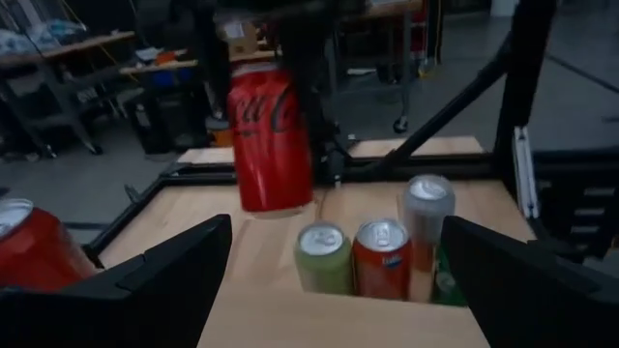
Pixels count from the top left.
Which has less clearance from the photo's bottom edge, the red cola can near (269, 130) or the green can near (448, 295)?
the green can

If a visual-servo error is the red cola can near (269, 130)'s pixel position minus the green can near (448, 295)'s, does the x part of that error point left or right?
left

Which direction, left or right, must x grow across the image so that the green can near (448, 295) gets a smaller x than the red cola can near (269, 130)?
left

